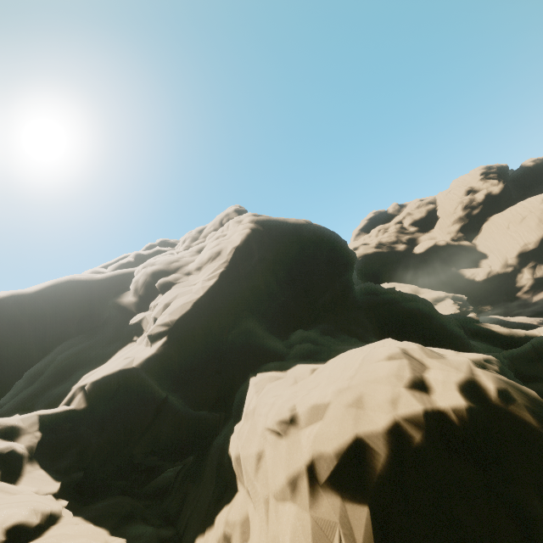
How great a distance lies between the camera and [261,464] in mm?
6895

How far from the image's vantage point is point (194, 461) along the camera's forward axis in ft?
38.2

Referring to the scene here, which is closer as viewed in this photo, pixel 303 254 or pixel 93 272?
pixel 303 254

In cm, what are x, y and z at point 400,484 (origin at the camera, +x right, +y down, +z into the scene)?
(261, 430, 547)

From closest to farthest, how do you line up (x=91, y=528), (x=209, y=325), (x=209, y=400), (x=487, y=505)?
(x=487, y=505), (x=91, y=528), (x=209, y=400), (x=209, y=325)

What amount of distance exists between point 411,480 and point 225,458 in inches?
215

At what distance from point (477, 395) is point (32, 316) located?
30.5 m

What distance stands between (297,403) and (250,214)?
2194 cm

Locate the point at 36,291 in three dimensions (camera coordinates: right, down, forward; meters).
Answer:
(-20.34, 1.72, 23.45)

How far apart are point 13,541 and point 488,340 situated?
122 ft

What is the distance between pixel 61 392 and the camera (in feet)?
44.8

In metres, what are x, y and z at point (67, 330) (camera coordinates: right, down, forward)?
(-17.13, 4.95, 22.80)

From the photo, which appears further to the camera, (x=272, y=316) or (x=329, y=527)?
(x=272, y=316)

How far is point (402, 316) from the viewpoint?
20484 mm

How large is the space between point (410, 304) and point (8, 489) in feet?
75.8

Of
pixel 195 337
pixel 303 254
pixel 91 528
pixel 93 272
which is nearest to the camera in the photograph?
pixel 91 528

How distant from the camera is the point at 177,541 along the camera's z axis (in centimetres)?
838

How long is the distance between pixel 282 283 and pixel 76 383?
13.5 m

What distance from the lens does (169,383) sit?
1162cm

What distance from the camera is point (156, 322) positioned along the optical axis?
14.6 m

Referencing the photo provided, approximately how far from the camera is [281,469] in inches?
246

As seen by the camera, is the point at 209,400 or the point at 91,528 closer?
the point at 91,528

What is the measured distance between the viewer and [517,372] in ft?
53.1
